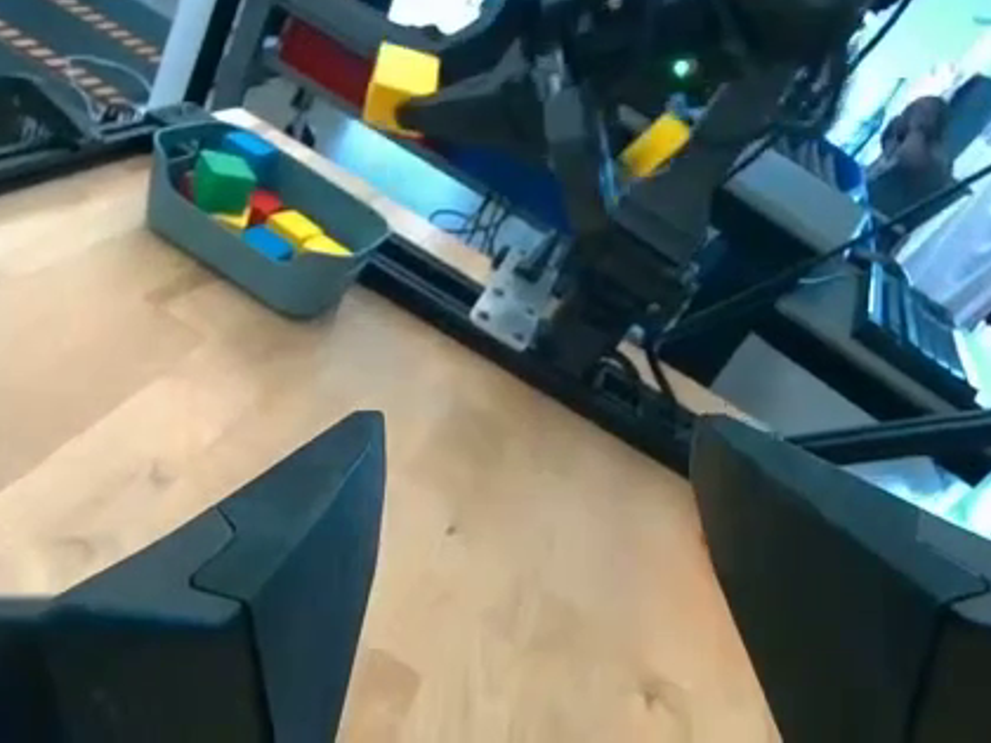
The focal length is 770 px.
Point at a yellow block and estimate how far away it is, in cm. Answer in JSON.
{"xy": [407, 69], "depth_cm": 38.0}
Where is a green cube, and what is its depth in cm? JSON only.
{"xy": [222, 180], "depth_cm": 48.8}
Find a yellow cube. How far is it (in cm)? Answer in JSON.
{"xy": [291, 225], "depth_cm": 52.3}
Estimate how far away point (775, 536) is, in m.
0.083
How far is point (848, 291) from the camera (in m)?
1.061
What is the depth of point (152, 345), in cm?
41.9
